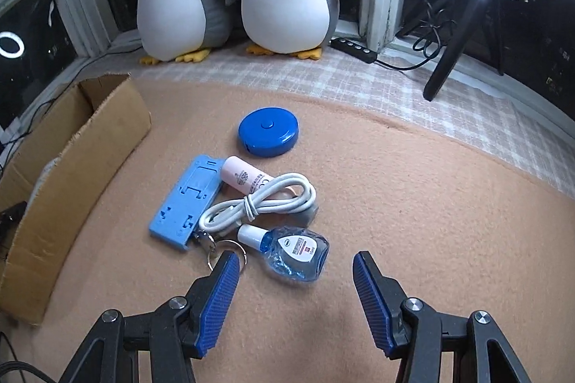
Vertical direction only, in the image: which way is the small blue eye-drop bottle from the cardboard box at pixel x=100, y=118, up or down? down
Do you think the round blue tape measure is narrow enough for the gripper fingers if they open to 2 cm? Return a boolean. false
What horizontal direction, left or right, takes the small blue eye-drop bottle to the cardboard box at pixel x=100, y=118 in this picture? left
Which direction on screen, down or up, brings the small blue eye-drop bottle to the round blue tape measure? up
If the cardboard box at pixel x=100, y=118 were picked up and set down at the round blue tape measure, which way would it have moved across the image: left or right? right
